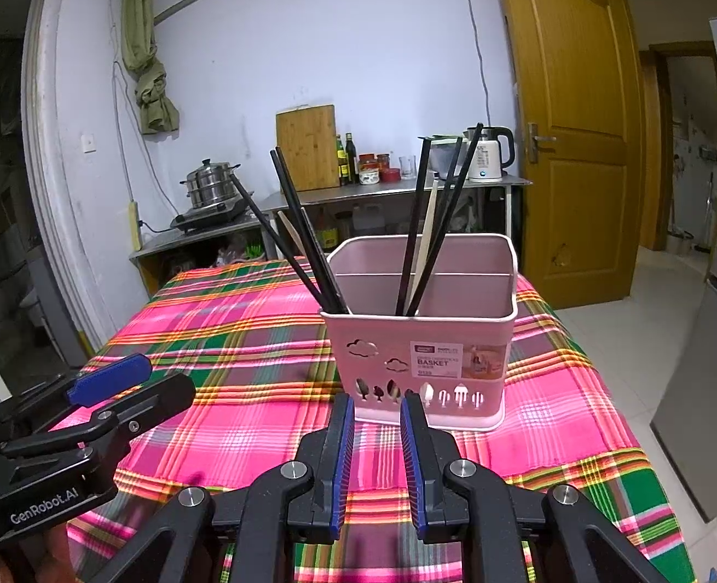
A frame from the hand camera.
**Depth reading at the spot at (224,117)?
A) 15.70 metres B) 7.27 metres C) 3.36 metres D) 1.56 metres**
D

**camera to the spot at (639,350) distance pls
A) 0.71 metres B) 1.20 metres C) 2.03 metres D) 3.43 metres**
B

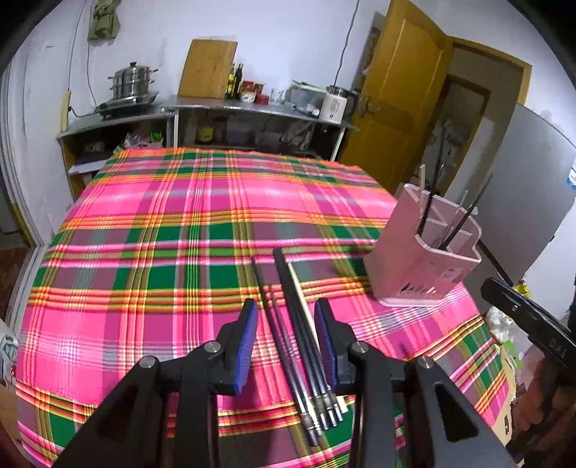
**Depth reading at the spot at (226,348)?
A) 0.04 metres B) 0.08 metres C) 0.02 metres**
B

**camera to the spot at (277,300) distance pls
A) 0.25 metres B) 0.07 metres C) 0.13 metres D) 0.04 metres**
A

